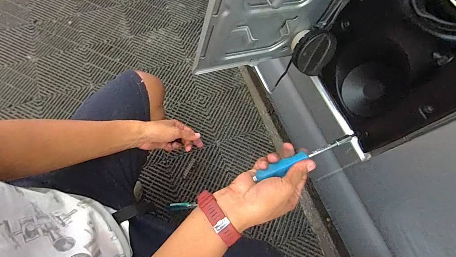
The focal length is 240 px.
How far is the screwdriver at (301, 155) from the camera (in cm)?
36.4
